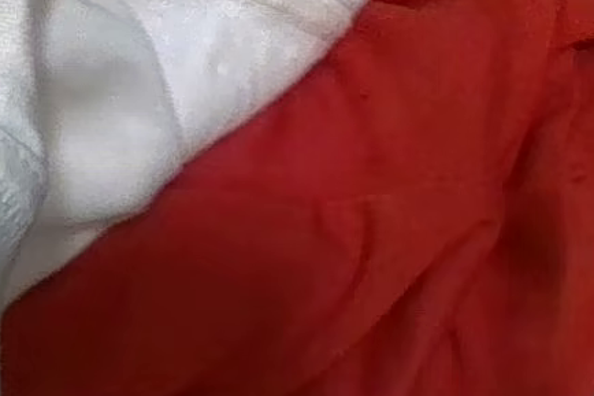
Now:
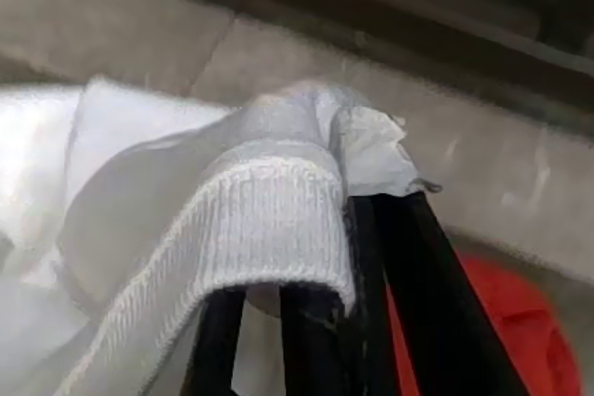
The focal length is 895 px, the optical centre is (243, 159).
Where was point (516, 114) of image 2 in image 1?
out of view
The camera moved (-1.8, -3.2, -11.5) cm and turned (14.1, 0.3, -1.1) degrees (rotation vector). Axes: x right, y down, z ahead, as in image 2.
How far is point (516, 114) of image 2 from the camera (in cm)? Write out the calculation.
In image 1: out of view, so can't triangulate
Estimated depth ~ 50.4 cm
